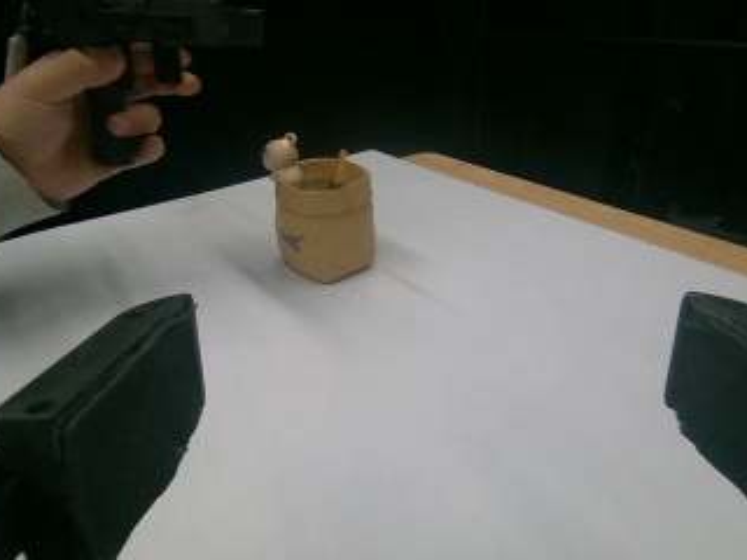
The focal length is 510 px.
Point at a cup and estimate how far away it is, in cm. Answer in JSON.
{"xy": [325, 218], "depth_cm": 37.1}
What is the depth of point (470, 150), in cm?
163.7
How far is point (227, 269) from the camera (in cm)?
42.3
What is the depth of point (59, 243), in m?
0.47
